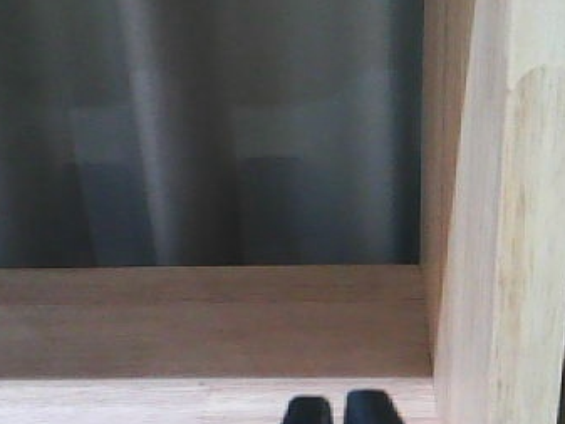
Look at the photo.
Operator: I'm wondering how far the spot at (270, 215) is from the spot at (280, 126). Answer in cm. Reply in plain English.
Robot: The straight-line distance between the spot at (280, 126) and the spot at (270, 215) is 6.8 centimetres.
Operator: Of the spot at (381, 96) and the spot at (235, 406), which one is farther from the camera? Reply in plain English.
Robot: Between the spot at (235, 406) and the spot at (381, 96), the object deeper in the scene is the spot at (381, 96).
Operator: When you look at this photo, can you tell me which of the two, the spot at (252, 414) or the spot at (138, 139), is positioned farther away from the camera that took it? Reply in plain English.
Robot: Given the spot at (252, 414) and the spot at (138, 139), the farther one from the lens is the spot at (138, 139).
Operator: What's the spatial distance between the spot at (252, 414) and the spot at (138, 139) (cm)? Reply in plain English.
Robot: Between the spot at (252, 414) and the spot at (138, 139), the distance is 26.1 centimetres.
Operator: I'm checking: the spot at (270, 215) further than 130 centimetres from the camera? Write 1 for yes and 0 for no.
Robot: 0
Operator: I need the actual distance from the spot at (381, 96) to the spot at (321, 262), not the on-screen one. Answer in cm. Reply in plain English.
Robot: Measured point to point, the spot at (381, 96) and the spot at (321, 262) are 13.0 centimetres apart.
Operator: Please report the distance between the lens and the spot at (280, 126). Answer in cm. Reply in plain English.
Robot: The distance between the lens and the spot at (280, 126) is 58.7 centimetres.
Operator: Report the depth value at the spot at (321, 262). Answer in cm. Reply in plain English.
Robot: The camera is separated from the spot at (321, 262) by 61.0 centimetres.
